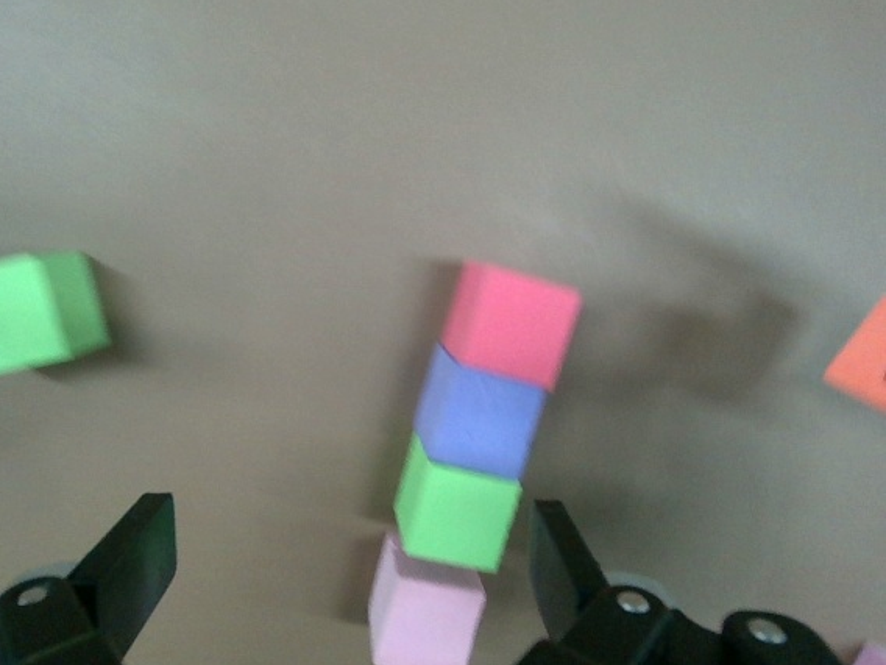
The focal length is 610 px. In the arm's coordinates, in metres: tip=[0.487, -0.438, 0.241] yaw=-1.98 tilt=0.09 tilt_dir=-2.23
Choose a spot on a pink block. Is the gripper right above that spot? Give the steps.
Pink block: at (425, 615)
Going straight down, the gripper lands at: (343, 353)
Error right in the picture ≈ 0.045 m
Error up in the picture ≈ -0.151 m
Picture right, in the arm's axes = (cos(yaw), sin(yaw)) = (cos(-1.98), sin(-1.98)) = (-0.398, -0.917)
Picture up, in the arm's axes = (-sin(yaw), cos(yaw)) = (0.917, -0.398)
Move = error right × picture right + error up × picture up = 0.045 × (-0.398, -0.917) + (-0.151) × (0.917, -0.398) = (-0.156, 0.019) m
Goal = tip + move = (0.487, -0.438) + (-0.156, 0.019) = (0.331, -0.419) m
Length of the move = √((-0.156)² + 0.019²) = 0.157 m
Lined up (within 0.02 m)? 0.157 ≥ 0.02, so no
